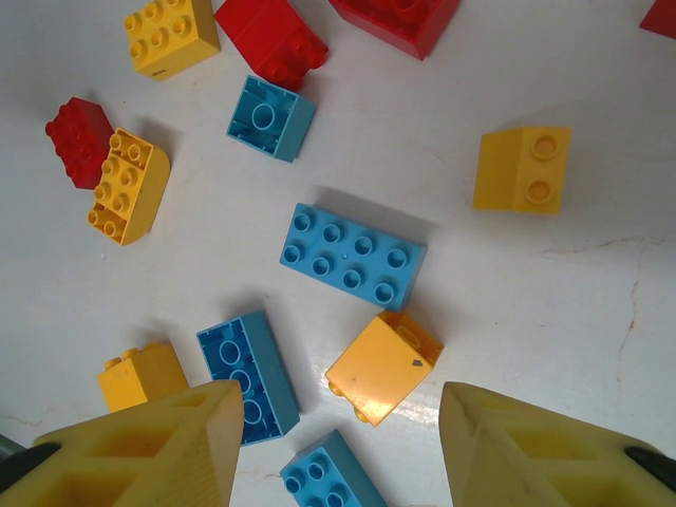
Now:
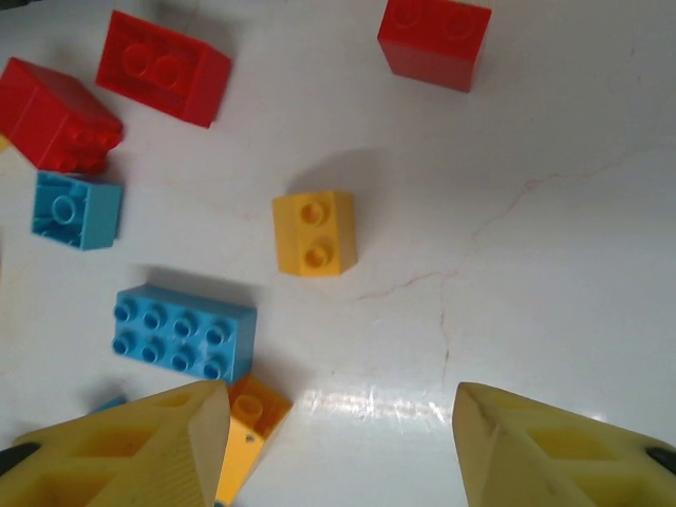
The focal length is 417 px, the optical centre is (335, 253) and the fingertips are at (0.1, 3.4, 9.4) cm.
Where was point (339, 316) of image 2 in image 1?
[517, 267]
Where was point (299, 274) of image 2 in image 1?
[509, 208]
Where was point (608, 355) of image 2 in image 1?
out of view
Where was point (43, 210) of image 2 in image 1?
[242, 115]
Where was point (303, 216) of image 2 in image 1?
[535, 148]
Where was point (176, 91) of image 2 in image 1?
[411, 14]
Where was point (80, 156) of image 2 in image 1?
[290, 69]
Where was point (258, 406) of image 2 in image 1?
[415, 339]
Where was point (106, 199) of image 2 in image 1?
[302, 114]
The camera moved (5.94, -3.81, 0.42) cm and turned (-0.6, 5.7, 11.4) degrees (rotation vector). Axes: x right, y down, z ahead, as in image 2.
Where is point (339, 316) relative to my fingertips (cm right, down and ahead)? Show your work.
In image 1: (517, 267)
Lens distortion: small
Corrected for the turn = (517, 267) rotated by (0.6, -5.7, -11.4) degrees = (469, 231)
Parallax in x = 469 - 339 = 130 px
Pixels from centre = 469 - 335 = 134 px
Depth = (focal length · move right - pixels from centre · move ahead) / parallax = (417 · 5.94 - 134 · 0.42) / 130 = (2476.98 - 56.28) / 130 = 2420.7 / 130 = 18.6 cm
Right of the camera = (x - centre x) · depth / focal length = (339 - 335) · 18.6 / 417 = 0.2 cm
Down from the camera = (y - centre y) · depth / focal length = (316 - 253) · 18.6 / 417 = 2.8 cm
From the fingertips = (right, down, depth) - fingertips = (0.2, 2.8, 18.6) - (0.1, 3.4, 9.4) = (0.1, -0.6, 9.2) cm
Between the fingers? no
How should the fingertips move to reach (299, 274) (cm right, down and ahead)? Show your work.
In image 1: (509, 208)
Lens distortion: small
Corrected for the turn = (509, 208) rotated by (0.6, -5.7, -11.4) degrees = (450, 177)
Parallax in x = 450 - 299 = 151 px
Pixels from centre = 450 - 335 = 115 px
Depth = (focal length · move right - pixels from centre · move ahead) / parallax = (417 · 5.94 - 115 · 0.42) / 151 = (2476.98 - 48.3) / 151 = 2428.68 / 151 = 16.1 cm
Right of the camera = (x - centre x) · depth / focal length = (299 - 335) · 16.1 / 417 = -1.4 cm
Down from the camera = (y - centre y) · depth / focal length = (274 - 253) · 16.1 / 417 = 0.8 cm
From the fingertips = (right, down, depth) - fingertips = (-1.4, 0.8, 16.1) - (0.1, 3.4, 9.4) = (-1.5, -2.6, 6.7) cm
Between the fingers? no
